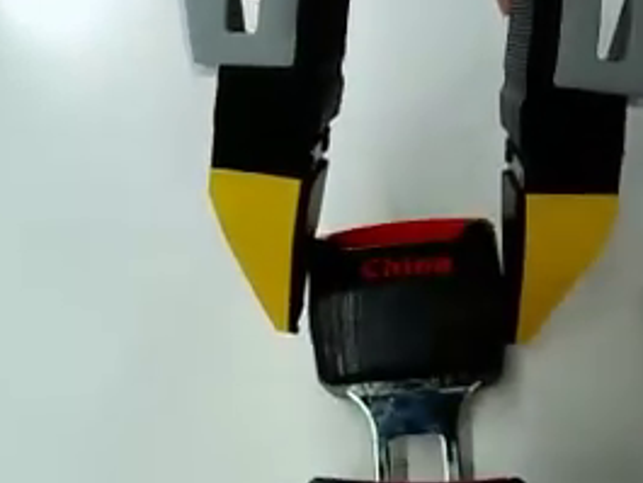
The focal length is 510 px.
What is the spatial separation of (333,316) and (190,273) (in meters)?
0.072

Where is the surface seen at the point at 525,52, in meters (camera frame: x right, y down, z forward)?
(0.038, -0.040, 0.093)

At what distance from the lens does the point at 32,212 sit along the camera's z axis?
0.755 feet

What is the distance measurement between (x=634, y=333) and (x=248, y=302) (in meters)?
0.121

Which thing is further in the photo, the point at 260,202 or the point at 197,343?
the point at 197,343

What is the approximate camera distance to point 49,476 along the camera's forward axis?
6.03 inches

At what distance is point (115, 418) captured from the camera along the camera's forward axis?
0.158m

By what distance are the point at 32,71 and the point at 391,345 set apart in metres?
0.351

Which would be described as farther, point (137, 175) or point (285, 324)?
point (137, 175)

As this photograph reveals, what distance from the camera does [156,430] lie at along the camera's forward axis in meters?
0.151

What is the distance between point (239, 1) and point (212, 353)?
0.106 meters

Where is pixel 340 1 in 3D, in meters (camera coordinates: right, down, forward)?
(0.002, -0.051, 0.100)

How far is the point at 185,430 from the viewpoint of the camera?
14.8 cm

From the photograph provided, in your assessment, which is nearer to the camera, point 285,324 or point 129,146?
point 285,324

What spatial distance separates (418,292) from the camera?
12.5 centimetres

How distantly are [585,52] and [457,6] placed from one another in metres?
0.168

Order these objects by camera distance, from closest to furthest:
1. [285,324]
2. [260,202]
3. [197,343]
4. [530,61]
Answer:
[530,61], [260,202], [285,324], [197,343]

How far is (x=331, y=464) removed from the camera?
5.19 inches

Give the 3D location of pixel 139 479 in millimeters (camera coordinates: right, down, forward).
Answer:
(-61, 71, 144)

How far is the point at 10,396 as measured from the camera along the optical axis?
17.6 centimetres

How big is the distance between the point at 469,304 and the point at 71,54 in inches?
12.91

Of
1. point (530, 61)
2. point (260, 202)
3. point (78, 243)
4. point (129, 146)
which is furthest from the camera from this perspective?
point (129, 146)

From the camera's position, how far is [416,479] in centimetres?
12.3
